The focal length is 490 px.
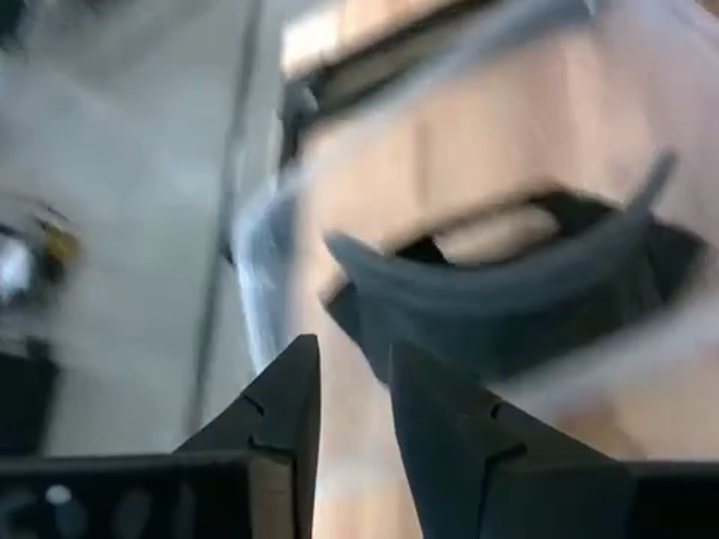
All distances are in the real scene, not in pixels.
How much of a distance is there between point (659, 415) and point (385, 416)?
0.619 ft

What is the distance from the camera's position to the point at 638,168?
368 mm

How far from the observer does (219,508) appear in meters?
0.04

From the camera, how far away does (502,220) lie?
1.269ft

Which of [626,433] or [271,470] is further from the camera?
[626,433]

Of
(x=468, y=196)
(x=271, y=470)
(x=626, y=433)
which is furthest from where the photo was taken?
(x=468, y=196)

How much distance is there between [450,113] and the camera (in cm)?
48.3

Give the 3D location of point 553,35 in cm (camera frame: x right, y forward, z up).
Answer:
(17.1, 44.7, 20.9)

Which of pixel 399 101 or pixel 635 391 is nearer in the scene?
pixel 635 391

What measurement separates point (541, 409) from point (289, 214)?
0.34m

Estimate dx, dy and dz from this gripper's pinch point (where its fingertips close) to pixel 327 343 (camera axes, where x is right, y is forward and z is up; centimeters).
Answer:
(-3.2, 35.2, -5.1)

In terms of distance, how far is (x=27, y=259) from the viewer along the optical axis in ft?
8.66

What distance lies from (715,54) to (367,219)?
294 mm

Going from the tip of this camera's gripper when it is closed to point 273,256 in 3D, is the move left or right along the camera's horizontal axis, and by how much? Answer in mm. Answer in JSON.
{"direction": "left", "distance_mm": 98}

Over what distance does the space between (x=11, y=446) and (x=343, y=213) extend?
2.48 m

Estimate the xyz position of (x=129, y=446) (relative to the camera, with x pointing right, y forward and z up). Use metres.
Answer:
(-0.958, 1.927, -0.740)

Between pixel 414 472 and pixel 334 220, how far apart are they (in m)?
0.44

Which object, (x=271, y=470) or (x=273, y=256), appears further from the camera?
(x=273, y=256)

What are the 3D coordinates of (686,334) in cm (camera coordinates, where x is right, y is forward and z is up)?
(20.2, 31.7, -4.1)

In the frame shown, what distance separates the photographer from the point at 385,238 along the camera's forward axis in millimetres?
471

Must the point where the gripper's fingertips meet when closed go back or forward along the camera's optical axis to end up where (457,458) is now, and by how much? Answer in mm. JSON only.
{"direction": "back", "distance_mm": 39}

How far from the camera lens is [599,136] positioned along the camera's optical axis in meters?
0.39

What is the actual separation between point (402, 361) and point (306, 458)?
29mm

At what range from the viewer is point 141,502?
0.114 ft

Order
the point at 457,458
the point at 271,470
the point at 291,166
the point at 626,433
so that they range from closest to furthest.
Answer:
the point at 271,470, the point at 457,458, the point at 626,433, the point at 291,166

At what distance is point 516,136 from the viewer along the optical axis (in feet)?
1.42

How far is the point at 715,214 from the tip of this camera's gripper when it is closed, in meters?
0.32
